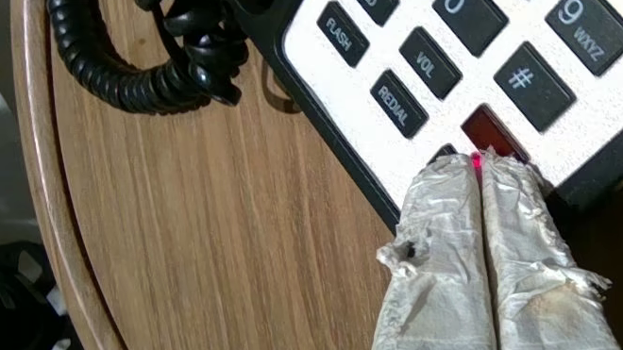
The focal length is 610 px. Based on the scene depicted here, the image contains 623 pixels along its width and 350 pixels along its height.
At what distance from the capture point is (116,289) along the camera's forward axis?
0.908ft

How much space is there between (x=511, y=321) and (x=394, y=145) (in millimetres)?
71

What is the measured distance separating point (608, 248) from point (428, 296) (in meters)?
0.080

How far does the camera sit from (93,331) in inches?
11.01

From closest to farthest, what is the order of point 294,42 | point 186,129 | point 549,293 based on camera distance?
point 549,293, point 294,42, point 186,129

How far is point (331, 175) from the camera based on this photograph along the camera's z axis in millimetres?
199

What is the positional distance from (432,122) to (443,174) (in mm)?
25

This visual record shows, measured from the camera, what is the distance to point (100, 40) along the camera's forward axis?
0.879 feet

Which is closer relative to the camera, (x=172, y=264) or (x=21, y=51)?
(x=172, y=264)

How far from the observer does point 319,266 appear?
20.5 cm

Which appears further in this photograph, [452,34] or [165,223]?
[165,223]

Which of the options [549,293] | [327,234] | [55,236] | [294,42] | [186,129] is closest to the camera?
[549,293]

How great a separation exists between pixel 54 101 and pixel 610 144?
0.259m

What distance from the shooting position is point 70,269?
0.948 feet

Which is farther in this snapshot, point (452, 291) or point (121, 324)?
point (121, 324)

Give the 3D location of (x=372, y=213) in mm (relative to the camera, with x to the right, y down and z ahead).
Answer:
(19, 12, 190)

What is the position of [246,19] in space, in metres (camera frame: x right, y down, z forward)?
(-0.017, -0.043, 0.178)

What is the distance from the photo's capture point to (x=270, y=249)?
220mm

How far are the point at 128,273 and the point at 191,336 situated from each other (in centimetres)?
4.3

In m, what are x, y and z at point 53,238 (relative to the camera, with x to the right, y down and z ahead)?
(-0.114, 0.029, 0.294)

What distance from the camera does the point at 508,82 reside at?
0.398 ft

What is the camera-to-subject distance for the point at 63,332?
1.711 ft

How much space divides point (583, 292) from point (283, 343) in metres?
0.151
